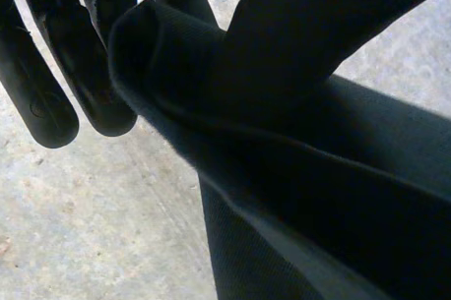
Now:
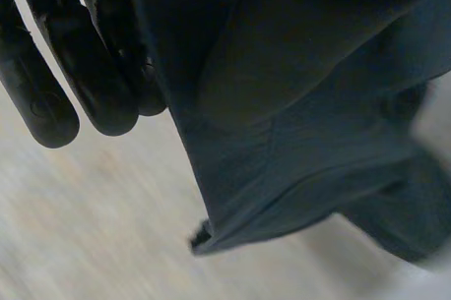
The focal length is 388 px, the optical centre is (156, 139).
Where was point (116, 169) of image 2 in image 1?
[12, 258]
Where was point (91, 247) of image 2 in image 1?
out of view
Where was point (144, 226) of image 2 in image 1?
out of view
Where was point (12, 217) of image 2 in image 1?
out of view
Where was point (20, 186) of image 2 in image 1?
out of view
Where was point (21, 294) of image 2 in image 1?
out of view
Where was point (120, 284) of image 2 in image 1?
out of view
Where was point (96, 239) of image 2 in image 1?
out of view
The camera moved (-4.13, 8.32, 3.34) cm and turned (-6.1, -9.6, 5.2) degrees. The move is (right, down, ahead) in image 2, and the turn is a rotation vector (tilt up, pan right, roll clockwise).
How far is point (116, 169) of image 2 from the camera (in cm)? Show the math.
Same point in image 1: (12, 258)
Lens distortion: small
With the camera's turn undone = (12, 258) rotated by (6.1, 9.6, -5.2) degrees = (94, 219)
Disparity in y = 219 − 169 = 50 px
Pixels from centre = 219 − 139 = 80 px
Depth = (focal length × move down − pixels from centre × move ahead) ÷ disparity = (388 × 8.32 − 80 × 3.34) ÷ 50 = (3228.16 − 267.2) ÷ 50 = 2960.96 ÷ 50 = 59.2 cm
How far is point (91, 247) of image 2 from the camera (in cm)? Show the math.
Same point in image 1: out of view, so can't triangulate
Depth by eye ≈ 57.7 cm
